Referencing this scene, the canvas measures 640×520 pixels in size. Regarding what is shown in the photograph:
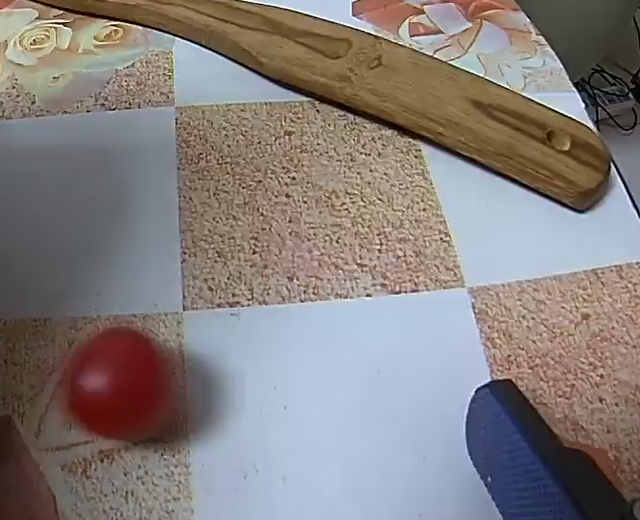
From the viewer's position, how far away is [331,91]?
15.6 centimetres

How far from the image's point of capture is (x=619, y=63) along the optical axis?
1169mm

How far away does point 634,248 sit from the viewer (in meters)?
0.150

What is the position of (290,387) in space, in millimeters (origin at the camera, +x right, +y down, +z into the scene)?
(-6, 26, 119)

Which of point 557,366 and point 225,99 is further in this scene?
point 225,99

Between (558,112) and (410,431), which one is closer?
(410,431)

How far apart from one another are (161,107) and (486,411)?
0.375ft

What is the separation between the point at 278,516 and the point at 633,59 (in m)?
1.366

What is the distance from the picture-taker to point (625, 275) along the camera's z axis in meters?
0.145

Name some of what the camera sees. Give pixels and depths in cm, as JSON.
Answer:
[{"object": "blurred red cherry tomato", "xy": [121, 382], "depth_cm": 9.6}]

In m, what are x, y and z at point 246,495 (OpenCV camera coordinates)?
(-0.013, 0.045, 0.106)

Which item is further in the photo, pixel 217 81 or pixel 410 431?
pixel 217 81

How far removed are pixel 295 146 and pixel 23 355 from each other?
86mm

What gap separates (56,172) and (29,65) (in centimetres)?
4.7

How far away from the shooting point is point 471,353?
0.129m

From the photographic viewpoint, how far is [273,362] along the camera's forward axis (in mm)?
122

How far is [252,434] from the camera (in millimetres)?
113

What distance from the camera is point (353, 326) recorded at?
0.128 m
